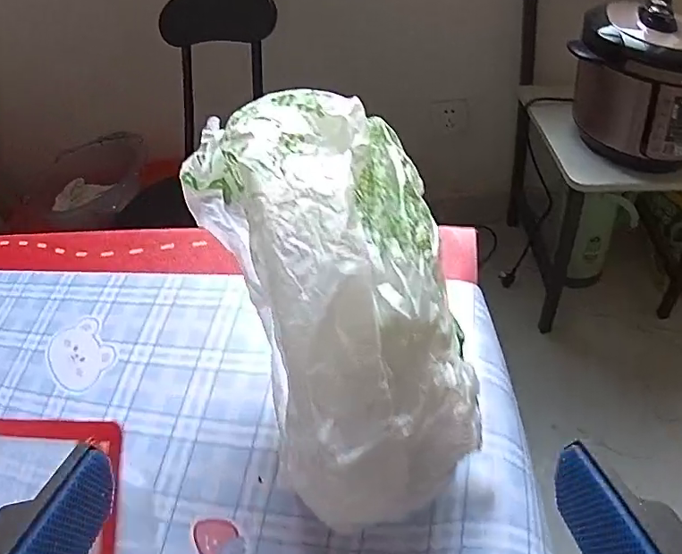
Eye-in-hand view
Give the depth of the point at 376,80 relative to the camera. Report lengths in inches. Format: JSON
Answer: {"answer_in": 46.0}
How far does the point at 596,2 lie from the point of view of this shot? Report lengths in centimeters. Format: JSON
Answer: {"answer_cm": 100.1}
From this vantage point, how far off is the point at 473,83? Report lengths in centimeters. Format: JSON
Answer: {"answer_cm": 116.9}
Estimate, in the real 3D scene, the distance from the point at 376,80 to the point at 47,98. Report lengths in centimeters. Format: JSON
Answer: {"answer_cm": 78.4}
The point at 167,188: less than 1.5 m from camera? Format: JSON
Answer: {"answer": true}
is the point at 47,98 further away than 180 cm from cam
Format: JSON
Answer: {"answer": false}
